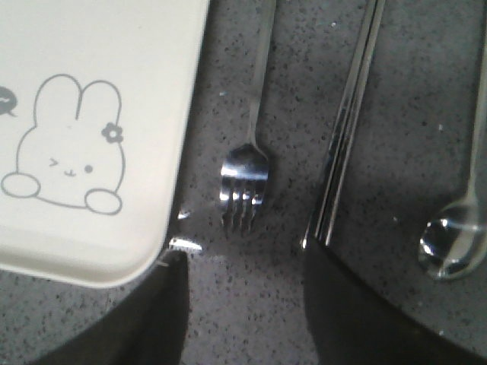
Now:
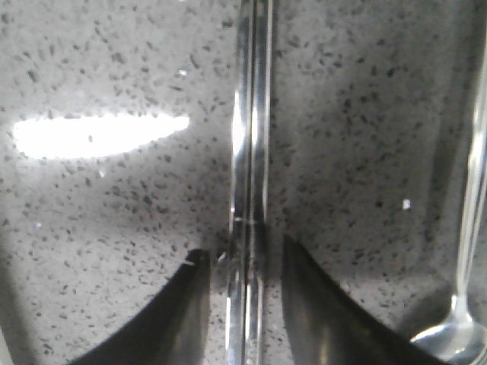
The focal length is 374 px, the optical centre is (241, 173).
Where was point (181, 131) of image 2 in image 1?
[322, 55]
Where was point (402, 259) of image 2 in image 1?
[434, 166]
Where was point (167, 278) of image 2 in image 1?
[288, 146]
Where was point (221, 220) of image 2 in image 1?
[330, 114]
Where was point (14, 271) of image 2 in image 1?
[198, 119]
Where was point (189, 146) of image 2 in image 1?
[324, 64]
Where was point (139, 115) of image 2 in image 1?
[303, 42]
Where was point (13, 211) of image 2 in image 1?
[215, 80]
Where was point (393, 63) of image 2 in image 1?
[439, 44]
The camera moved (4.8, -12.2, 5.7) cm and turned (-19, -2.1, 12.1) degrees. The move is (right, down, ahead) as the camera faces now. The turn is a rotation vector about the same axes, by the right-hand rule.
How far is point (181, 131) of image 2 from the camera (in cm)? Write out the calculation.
Same point in image 1: (322, 55)
Lens distortion: small
Without the rotation = (322, 55) rotated by (19, 2.1, -12.1) degrees = (307, -125)
Parallax in y = -125 - 131 = -256 px
Pixels from centre = -125 - 173 = -298 px
Depth = (focal length · move down - pixels from centre · move ahead) / parallax = (374 · (-12.2) - (-298) · 5.7) / (-256) = (-4562.8 - (-1698.6)) / (-256) = -2864.2 / (-256) = 11.2 cm
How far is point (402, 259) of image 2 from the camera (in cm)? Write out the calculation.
Same point in image 1: (434, 166)
Lens distortion: small
Without the rotation = (434, 166) rotated by (19, 2.1, -12.1) degrees = (449, -12)
Parallax in y = -12 - 259 = -271 px
Pixels from centre = -12 - 173 = -185 px
Depth = (focal length · move down - pixels from centre · move ahead) / parallax = (374 · (-12.2) - (-185) · 5.7) / (-271) = (-4562.8 - (-1054.5)) / (-271) = -3508.3 / (-271) = 12.9 cm
